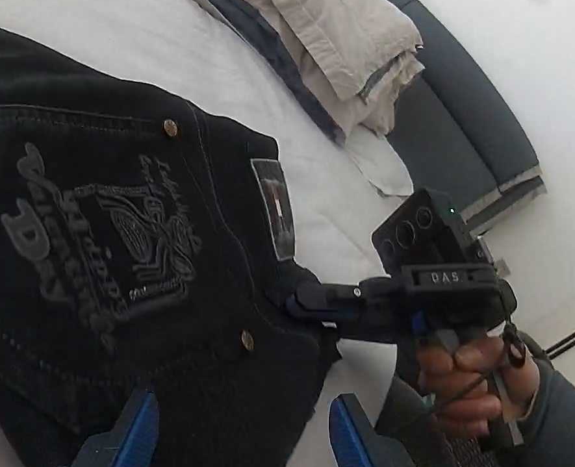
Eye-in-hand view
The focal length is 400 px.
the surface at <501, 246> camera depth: 186 cm
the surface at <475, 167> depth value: 180 cm
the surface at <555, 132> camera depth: 167 cm
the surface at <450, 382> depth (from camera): 29 cm
